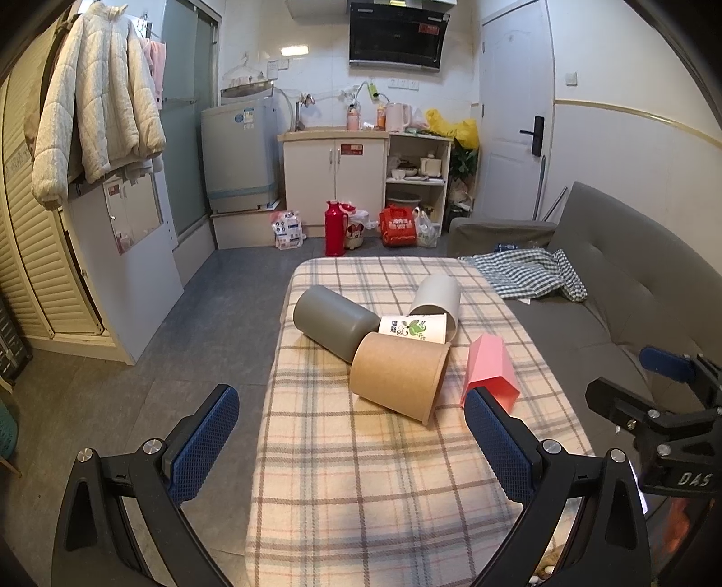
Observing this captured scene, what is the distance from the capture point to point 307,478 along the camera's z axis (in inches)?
8.98

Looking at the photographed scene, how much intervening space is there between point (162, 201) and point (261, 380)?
110.7 cm

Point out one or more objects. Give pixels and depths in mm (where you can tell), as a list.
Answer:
- white cup (413, 328): 320 mm
- dark grey cup (334, 323): 327 mm
- grey sofa (609, 293)
- light grey cup (437, 298): 361 mm
- brown cup (399, 376): 251 mm
- pink cup (489, 367): 267 mm

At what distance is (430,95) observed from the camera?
169.3cm

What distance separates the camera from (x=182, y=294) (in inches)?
55.60

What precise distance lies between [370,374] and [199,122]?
2.092 meters

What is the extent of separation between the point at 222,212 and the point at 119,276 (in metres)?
1.066

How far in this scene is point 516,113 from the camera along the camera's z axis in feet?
3.981

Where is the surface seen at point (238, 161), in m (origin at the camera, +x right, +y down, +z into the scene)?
(-0.747, -0.983, 1.563)

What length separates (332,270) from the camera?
55.0 centimetres

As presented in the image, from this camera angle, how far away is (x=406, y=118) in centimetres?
163.1

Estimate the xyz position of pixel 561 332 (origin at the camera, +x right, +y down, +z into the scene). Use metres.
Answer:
(0.666, 0.073, 0.691)

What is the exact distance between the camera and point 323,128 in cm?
185.8

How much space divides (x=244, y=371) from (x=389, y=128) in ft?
6.032

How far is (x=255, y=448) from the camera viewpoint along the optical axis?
0.732 meters

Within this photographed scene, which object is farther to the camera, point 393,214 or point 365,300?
point 393,214

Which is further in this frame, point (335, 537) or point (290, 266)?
point (290, 266)

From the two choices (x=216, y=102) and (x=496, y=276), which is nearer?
(x=496, y=276)
